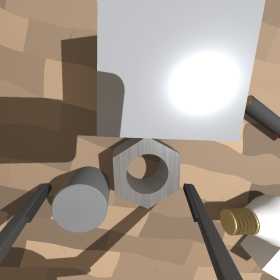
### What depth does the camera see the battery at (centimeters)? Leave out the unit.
10.4

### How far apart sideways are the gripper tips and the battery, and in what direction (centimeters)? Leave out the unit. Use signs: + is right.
+9.5

